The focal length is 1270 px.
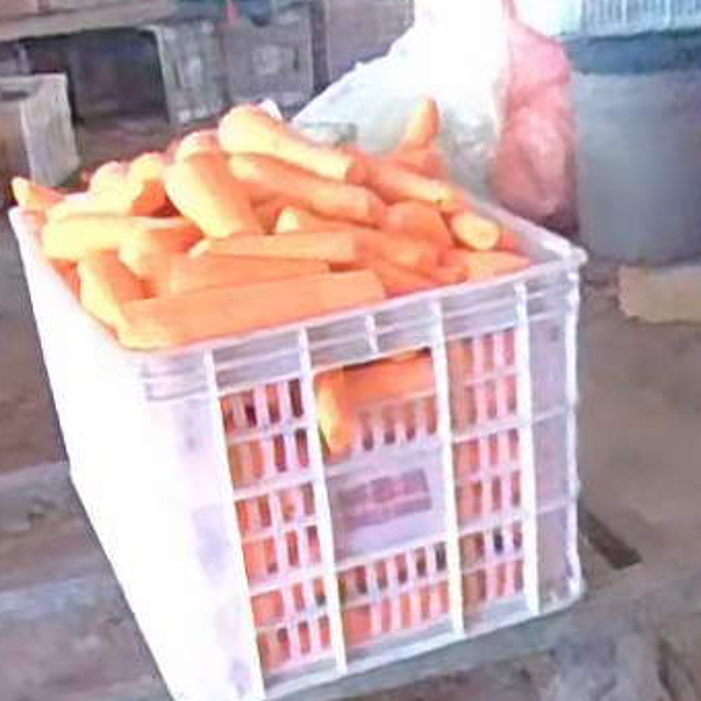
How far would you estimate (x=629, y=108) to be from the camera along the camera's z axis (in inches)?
93.25

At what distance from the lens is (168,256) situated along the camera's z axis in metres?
0.89

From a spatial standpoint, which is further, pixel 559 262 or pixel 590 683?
pixel 590 683

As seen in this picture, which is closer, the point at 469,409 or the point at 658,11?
the point at 469,409

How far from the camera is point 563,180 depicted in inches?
100.82

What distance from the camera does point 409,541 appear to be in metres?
0.91

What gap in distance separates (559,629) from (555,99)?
1.60 meters

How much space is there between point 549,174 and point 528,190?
76 millimetres

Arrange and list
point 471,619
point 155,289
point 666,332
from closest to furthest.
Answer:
point 155,289, point 471,619, point 666,332

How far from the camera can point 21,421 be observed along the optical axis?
2.09 metres

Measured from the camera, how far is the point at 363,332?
0.85 m

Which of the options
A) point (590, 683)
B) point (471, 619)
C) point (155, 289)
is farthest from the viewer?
point (590, 683)

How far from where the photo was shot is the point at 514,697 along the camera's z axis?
49.60 inches

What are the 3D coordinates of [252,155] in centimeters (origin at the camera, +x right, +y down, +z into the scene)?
(-8.2, -16.3, 108.5)

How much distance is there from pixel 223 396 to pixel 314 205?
0.710ft

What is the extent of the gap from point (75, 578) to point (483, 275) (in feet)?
1.59

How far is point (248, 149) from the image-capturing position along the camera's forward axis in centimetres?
110.2

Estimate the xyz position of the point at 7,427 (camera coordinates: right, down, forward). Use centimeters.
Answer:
(-55.4, 12.5, 203.8)

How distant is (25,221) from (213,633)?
471 millimetres

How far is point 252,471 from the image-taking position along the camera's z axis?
86.7 centimetres

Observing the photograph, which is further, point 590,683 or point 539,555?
point 590,683

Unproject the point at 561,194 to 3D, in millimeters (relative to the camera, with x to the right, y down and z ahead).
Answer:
(429, -313, 2618)

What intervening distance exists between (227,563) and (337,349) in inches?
6.54
